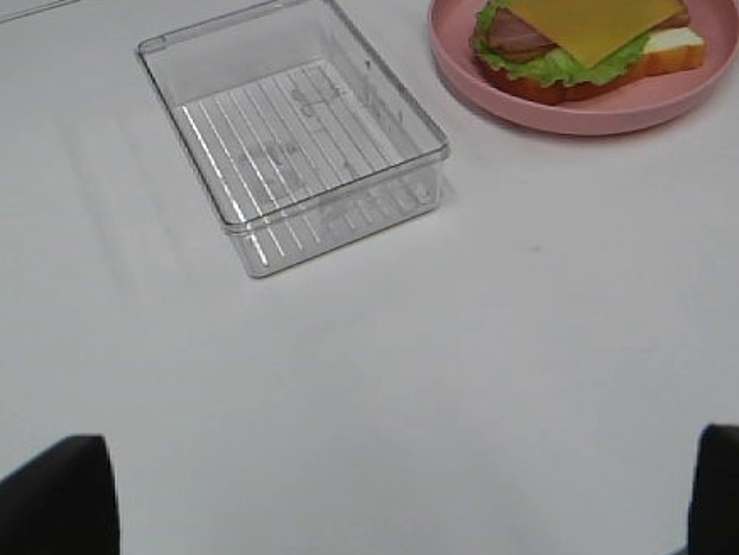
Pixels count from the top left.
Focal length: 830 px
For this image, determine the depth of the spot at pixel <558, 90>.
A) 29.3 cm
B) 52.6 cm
B
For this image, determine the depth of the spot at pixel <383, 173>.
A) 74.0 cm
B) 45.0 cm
B
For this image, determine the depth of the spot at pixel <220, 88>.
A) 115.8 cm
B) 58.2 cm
B
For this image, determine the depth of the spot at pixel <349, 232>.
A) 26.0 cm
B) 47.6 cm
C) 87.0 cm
B
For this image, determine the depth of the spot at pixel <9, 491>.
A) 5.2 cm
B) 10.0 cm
B
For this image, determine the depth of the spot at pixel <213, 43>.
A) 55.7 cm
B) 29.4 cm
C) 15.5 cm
A
